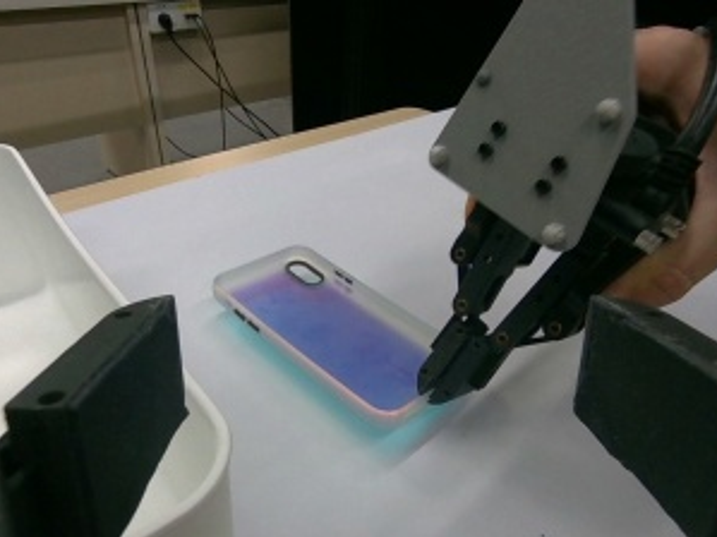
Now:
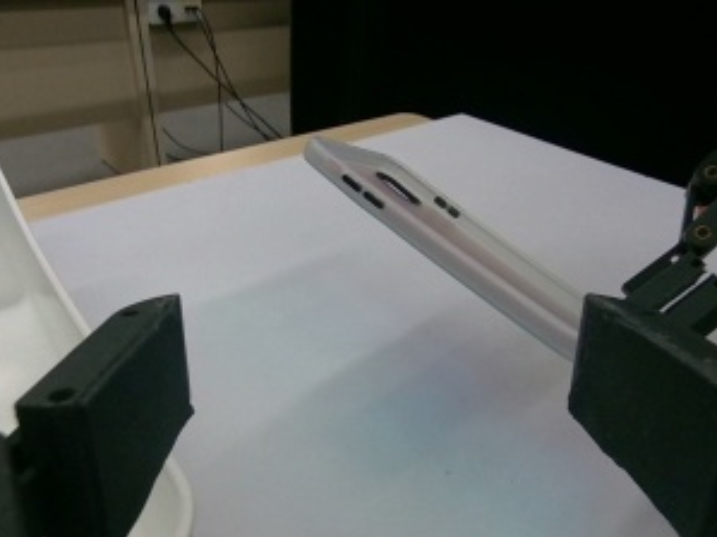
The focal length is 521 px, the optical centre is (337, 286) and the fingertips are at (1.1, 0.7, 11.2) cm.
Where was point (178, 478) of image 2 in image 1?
[211, 411]
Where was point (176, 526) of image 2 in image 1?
[212, 457]
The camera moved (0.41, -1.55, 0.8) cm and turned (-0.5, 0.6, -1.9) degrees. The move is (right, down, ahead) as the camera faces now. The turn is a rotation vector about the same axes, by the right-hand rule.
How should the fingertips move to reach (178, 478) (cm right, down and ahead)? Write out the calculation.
In image 1: (211, 411)
Lens distortion: small
Corrected for the turn = (211, 411) rotated by (0.5, -0.6, 1.9) degrees = (201, 402)
Disparity in y = 402 − 478 = -76 px
Pixels from centre = 402 − 286 = 116 px
Depth = (focal length × move down − pixels from centre × move ahead) ÷ disparity = (521 × (-1.55) − 116 × 0.8) ÷ (-76) = (-807.55 − 92.8) ÷ (-76) = -900.35 ÷ (-76) = 11.8 cm
Right of the camera = (x − centre x) × depth ÷ focal length = (178 − 337) × 11.8 ÷ 521 = -3.6 cm
Down from the camera = (y − centre y) × depth ÷ focal length = (478 − 286) × 11.8 ÷ 521 = 4.3 cm
From the fingertips = (right, down, depth) − fingertips = (-3.6, 4.3, 11.8) − (1.1, 0.7, 11.2) = (-4.7, 3.6, 0.6) cm
Would the fingertips close on that exact spot? no
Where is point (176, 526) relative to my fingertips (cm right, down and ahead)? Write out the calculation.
In image 1: (212, 457)
Lens distortion: small
Corrected for the turn = (212, 457) rotated by (0.5, -0.6, 1.9) degrees = (201, 448)
Disparity in y = 448 − 526 = -78 px
Pixels from centre = 448 − 286 = 162 px
Depth = (focal length × move down − pixels from centre × move ahead) ÷ disparity = (521 × (-1.55) − 162 × 0.8) ÷ (-78) = (-807.55 − 129.6) ÷ (-78) = -937.15 ÷ (-78) = 12.0 cm
Right of the camera = (x − centre x) × depth ÷ focal length = (176 − 337) × 12.0 ÷ 521 = -3.7 cm
Down from the camera = (y − centre y) × depth ÷ focal length = (526 − 286) × 12.0 ÷ 521 = 5.5 cm
From the fingertips = (right, down, depth) − fingertips = (-3.7, 5.5, 12.0) − (1.1, 0.7, 11.2) = (-4.8, 4.8, 0.8) cm
Would the fingertips close on that exact spot? no
